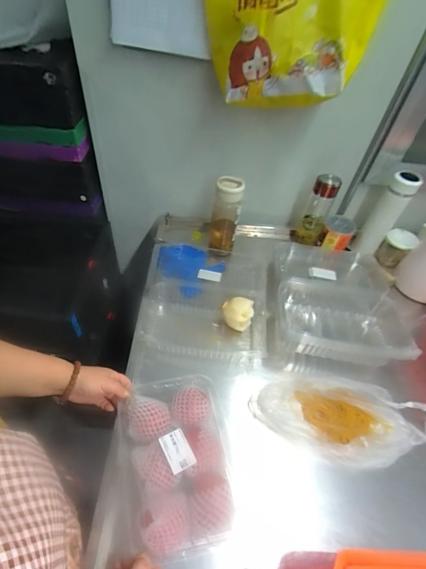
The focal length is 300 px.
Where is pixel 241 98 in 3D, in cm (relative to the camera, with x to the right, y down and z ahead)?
(4.9, -36.0, 68.3)

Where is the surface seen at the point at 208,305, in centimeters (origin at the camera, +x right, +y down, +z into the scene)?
(-1.7, 6.2, 74.4)

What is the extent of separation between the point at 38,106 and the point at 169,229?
42.8 centimetres

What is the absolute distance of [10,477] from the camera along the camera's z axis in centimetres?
19.0

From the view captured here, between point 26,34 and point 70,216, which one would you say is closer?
point 26,34

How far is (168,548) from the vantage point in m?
0.359

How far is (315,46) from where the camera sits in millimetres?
623

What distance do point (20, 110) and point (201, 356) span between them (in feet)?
2.279

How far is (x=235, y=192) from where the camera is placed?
2.556ft

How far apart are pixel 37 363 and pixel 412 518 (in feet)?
2.148

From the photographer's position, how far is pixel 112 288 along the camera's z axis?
1.101 m

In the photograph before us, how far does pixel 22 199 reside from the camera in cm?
90.4

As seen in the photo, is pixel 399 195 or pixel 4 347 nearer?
pixel 4 347

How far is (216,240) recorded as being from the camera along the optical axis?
0.904 meters

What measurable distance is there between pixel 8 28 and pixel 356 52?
745mm

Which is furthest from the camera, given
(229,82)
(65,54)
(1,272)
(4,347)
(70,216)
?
(1,272)

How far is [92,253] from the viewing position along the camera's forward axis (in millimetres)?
1024

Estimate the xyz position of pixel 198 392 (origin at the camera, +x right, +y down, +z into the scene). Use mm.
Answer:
(-29, 199, 521)

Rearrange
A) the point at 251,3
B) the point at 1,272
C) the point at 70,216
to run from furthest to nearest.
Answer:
the point at 1,272 > the point at 70,216 > the point at 251,3

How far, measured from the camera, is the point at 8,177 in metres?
0.851

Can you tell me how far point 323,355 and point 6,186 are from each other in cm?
95.8

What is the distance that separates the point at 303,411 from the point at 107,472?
15.21 inches
